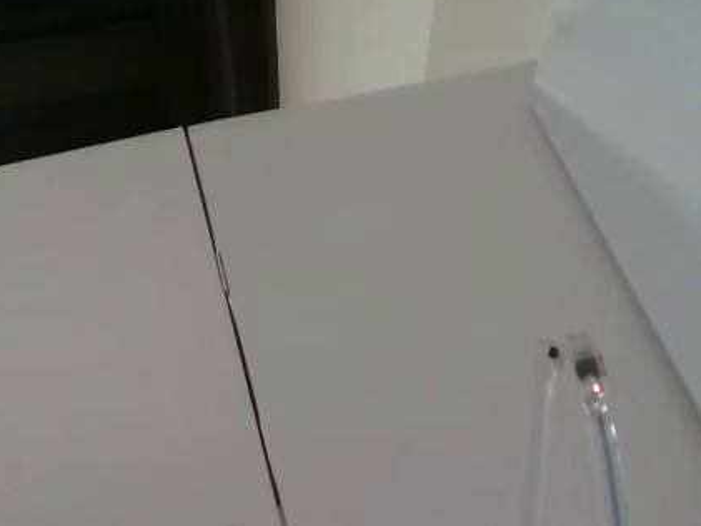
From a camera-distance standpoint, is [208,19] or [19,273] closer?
[19,273]

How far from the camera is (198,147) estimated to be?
104.8 cm

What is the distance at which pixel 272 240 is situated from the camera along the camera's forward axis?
38.01 inches

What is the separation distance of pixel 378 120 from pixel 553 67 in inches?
7.52

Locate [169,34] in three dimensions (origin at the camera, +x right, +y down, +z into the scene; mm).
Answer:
(-634, -801, 3515)

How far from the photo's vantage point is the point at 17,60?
11.522 feet

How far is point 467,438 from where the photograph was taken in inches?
33.36

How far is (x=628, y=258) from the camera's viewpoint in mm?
905

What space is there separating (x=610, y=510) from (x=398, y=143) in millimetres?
427

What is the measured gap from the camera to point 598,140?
0.929m

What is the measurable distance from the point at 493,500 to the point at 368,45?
133.6 cm

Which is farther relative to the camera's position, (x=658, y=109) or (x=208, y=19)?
(x=208, y=19)

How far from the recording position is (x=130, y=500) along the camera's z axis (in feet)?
2.686

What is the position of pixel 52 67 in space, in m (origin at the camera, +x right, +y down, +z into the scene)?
(-1.043, -0.687, 3.551)

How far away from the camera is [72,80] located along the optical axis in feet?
11.821

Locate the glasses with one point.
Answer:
(620, 516)

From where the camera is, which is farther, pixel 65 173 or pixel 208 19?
pixel 208 19

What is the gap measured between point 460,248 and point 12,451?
0.429 m
